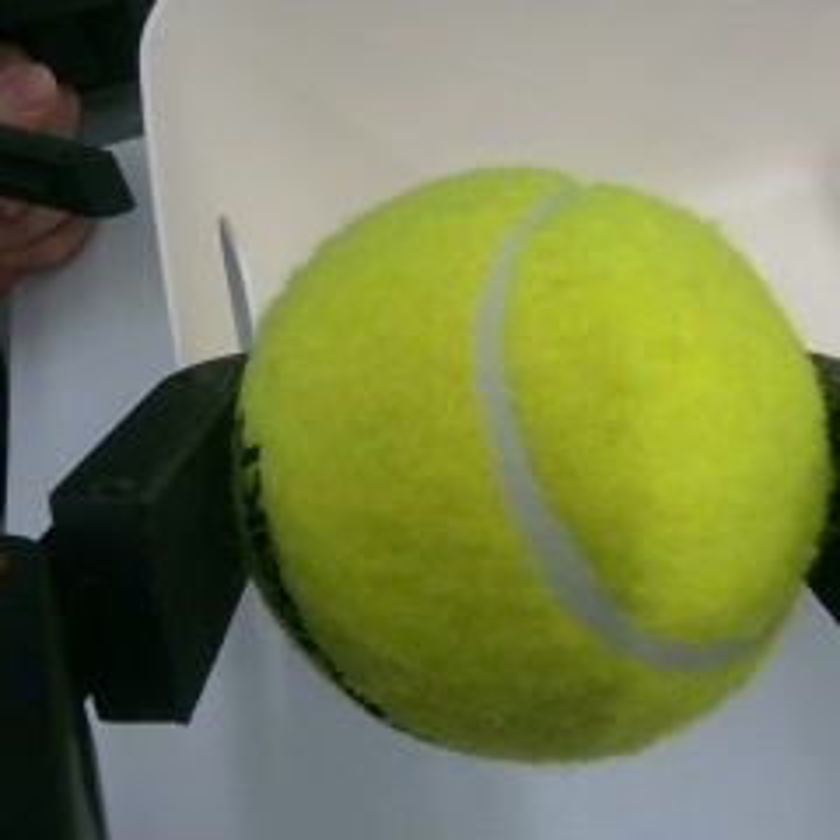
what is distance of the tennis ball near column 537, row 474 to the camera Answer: 6.5 centimetres
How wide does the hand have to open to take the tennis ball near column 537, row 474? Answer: 6.2 centimetres
